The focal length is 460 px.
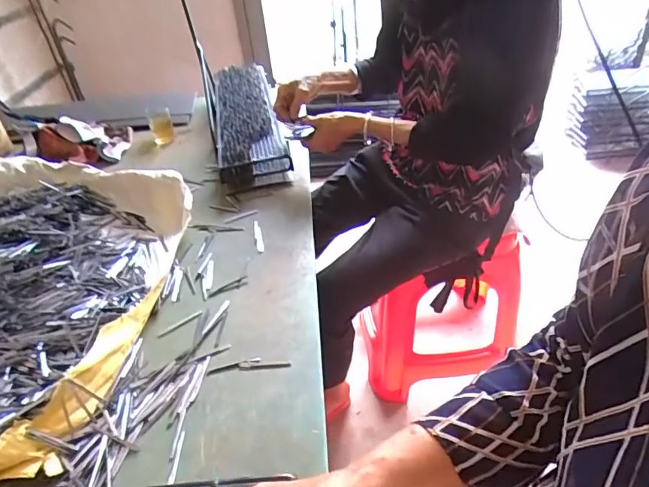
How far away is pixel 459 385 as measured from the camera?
1.17m

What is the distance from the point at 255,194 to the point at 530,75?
0.59 meters

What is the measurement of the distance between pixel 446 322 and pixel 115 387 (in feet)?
3.49

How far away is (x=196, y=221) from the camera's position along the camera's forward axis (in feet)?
2.84

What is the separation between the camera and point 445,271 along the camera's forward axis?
3.205ft

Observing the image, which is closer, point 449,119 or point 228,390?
point 228,390

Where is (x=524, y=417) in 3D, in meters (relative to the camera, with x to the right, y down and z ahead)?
(0.153, 0.133, 0.348)

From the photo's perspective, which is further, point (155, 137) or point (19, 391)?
point (155, 137)

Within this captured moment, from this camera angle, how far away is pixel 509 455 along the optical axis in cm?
34.4

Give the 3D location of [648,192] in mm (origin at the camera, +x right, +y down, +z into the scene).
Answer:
(183, -29, 257)

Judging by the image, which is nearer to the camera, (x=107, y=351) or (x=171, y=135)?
(x=107, y=351)

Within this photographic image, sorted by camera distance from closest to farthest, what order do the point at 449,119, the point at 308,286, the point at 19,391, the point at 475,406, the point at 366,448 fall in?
the point at 475,406, the point at 19,391, the point at 308,286, the point at 449,119, the point at 366,448

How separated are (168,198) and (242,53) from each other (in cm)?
188.3

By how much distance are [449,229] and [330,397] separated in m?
0.58

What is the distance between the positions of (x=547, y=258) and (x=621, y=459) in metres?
0.82

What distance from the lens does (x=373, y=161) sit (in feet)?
3.61

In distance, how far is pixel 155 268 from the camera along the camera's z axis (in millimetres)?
769

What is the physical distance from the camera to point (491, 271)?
103.6 centimetres

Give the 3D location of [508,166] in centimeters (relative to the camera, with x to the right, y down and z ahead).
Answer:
(34.4, -14.3, 85.0)

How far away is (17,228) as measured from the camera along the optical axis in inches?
31.38

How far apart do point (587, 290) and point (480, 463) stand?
15.0cm

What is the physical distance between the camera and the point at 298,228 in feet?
2.74

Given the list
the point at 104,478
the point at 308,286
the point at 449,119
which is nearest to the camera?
the point at 104,478
